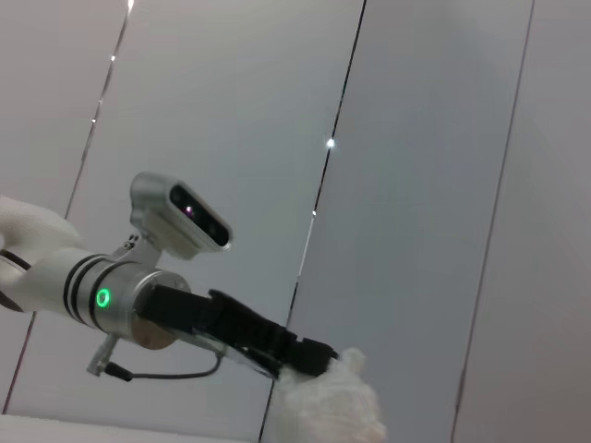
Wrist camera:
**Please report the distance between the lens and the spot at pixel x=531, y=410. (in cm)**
57.2 centimeters.

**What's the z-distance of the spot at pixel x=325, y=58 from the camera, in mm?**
1044 millimeters.

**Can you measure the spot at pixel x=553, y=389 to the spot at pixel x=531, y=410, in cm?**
3.2 centimeters.

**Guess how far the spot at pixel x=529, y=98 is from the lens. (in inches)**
27.2 inches.

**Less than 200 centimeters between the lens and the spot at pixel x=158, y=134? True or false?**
True.

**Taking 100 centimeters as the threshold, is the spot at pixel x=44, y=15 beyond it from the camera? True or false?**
False.

